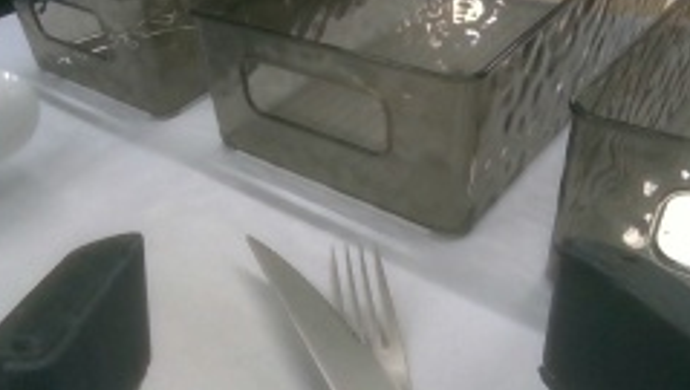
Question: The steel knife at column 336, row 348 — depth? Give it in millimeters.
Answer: 216 mm.

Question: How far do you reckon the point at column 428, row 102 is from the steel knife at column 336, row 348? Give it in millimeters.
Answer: 97 mm.

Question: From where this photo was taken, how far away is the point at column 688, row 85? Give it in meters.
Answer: 0.334 m.

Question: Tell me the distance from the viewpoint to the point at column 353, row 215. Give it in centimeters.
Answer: 29.2 cm.

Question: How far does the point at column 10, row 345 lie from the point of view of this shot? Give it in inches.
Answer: 2.5 in.

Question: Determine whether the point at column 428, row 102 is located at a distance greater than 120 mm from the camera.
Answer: Yep.

